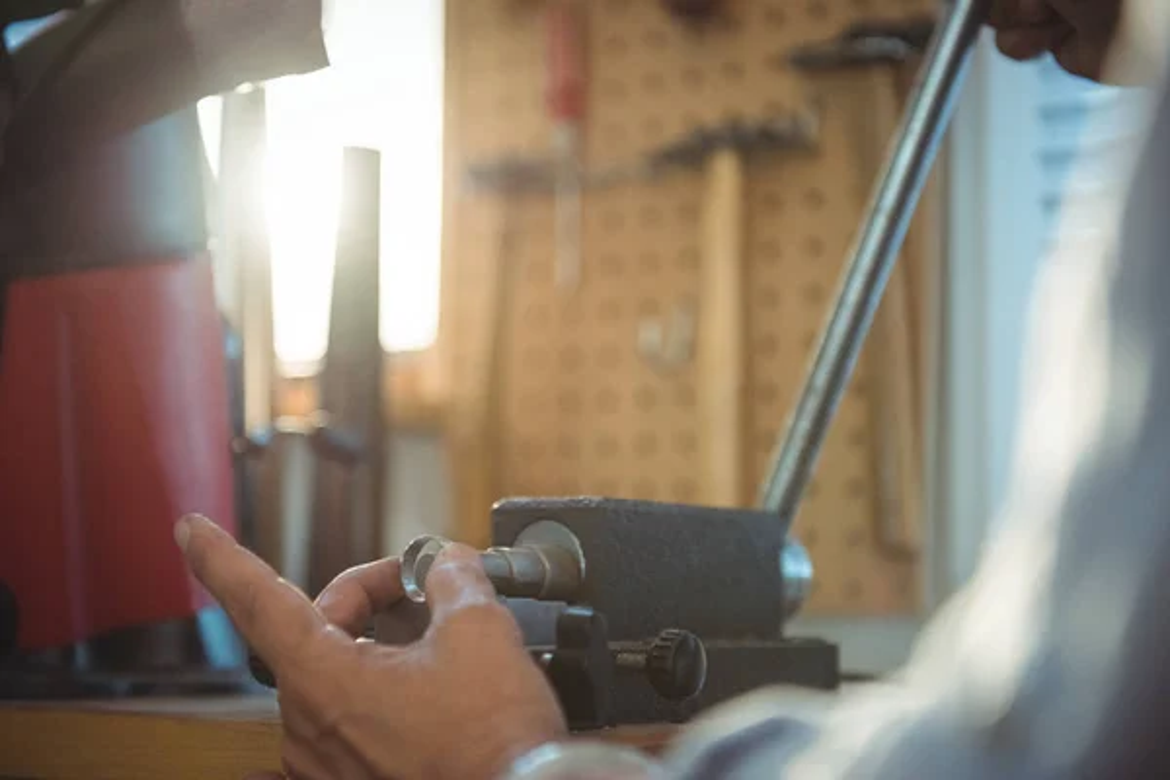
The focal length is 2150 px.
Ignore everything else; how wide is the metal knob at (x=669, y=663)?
roughly 0.032 m
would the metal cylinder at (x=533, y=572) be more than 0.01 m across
yes
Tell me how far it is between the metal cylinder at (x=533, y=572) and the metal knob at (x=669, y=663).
roughly 0.076 m
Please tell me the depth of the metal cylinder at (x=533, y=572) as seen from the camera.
roughly 0.987 m
